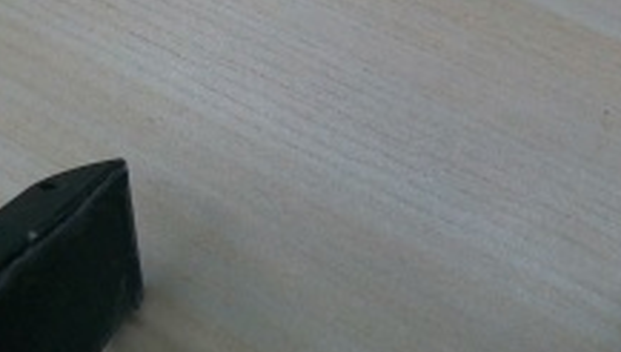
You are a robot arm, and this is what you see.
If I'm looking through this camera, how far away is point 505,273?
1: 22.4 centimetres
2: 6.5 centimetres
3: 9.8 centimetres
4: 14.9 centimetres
3: 9.8 centimetres
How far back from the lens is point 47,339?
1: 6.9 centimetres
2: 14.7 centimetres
1: 6.9 centimetres
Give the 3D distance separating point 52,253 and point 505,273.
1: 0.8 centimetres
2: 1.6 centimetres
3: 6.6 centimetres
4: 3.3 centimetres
3: 6.6 centimetres
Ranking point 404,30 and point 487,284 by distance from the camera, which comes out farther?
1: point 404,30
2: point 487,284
1: point 404,30
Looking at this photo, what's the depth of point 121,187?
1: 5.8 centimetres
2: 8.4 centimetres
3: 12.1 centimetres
2: 8.4 centimetres
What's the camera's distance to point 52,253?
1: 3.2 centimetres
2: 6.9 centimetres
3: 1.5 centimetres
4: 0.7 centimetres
2: 6.9 centimetres
